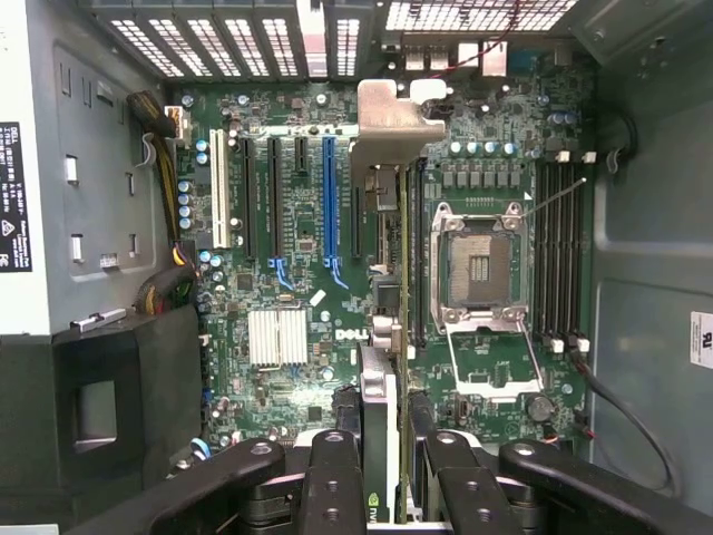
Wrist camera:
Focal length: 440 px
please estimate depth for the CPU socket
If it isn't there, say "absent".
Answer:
around 34 cm
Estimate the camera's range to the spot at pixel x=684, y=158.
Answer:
around 25 cm
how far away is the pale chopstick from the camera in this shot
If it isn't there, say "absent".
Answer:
absent
